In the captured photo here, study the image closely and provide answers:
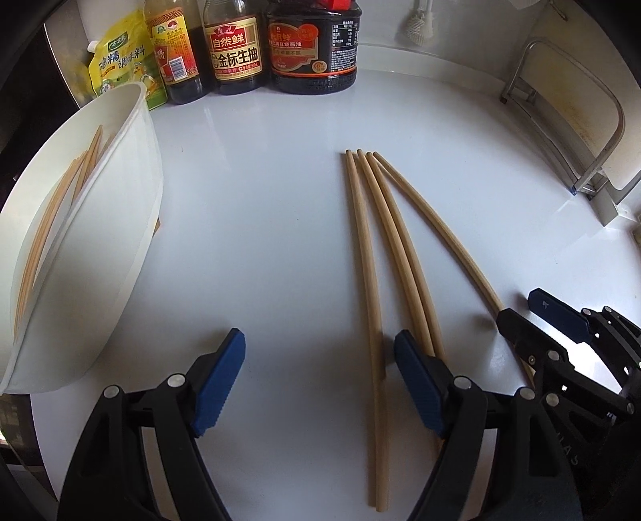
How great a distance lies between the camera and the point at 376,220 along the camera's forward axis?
15.1cm

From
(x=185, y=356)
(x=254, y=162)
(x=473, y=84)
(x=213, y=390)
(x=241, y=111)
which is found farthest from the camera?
(x=473, y=84)

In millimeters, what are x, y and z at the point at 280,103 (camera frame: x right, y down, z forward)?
(-41, -172, 212)

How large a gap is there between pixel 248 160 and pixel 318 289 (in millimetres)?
118

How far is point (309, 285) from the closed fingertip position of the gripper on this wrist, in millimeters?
26

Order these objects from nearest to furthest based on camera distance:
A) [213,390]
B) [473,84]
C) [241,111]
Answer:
[213,390]
[241,111]
[473,84]

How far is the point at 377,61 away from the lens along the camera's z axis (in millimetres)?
246

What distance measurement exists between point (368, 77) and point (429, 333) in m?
0.313

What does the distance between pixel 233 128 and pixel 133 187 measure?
129 millimetres

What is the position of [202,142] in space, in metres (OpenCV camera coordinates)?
(-0.108, -0.116, 0.187)

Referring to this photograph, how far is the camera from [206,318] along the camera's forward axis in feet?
0.409

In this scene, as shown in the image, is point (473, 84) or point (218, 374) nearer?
point (218, 374)

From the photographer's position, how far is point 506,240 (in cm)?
14.8

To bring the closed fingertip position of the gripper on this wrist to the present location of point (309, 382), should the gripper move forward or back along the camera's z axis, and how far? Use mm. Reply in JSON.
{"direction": "back", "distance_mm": 18}

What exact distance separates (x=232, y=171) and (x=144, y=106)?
88 millimetres

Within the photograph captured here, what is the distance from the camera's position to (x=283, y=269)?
137 mm

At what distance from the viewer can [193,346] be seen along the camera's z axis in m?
0.118

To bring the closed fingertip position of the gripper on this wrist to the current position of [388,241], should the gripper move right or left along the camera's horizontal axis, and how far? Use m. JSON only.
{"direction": "right", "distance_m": 0.042}

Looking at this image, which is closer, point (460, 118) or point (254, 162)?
point (254, 162)

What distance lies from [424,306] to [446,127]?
0.201m

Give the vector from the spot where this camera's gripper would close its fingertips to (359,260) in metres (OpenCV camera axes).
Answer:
(0.023, -0.039, 0.009)

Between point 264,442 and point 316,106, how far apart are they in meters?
0.273

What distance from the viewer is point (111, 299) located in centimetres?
10.0

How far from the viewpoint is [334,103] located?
0.691 ft

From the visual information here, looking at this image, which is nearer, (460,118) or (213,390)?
(213,390)

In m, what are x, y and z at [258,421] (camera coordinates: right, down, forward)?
(-0.031, 0.077, 0.103)

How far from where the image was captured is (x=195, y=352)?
11.6 centimetres
